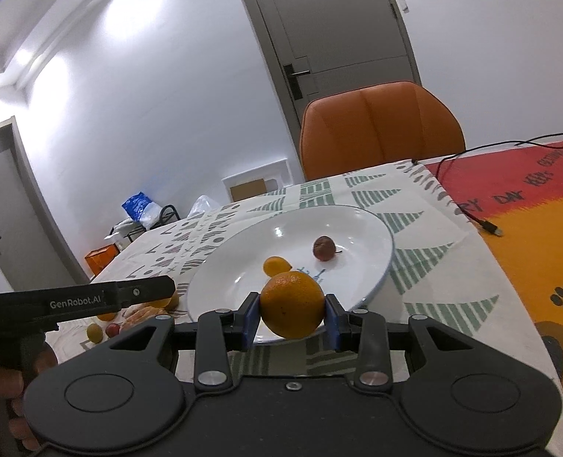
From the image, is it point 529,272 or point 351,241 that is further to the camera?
point 351,241

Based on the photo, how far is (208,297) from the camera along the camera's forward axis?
0.873ft

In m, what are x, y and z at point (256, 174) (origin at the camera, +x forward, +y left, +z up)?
(1.777, 0.161, 0.351)

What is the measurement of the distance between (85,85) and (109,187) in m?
0.925

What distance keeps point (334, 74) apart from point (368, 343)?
1.698 m

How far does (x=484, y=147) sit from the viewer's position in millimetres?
447

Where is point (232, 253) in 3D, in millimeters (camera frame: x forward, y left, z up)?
(327, 59, -30)

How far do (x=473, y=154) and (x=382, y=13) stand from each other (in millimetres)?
1417

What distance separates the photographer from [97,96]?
164.0cm

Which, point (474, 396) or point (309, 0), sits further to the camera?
point (309, 0)

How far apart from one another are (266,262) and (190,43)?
1.799 meters

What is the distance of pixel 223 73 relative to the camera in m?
1.525

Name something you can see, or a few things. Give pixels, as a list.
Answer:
- bright ceiling glare [116, 11]

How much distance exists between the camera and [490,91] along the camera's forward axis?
2.409 ft

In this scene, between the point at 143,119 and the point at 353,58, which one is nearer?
the point at 353,58

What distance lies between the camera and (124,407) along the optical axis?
4.1 centimetres

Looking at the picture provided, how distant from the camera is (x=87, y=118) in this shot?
1.730 meters

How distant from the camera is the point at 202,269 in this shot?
0.976 ft
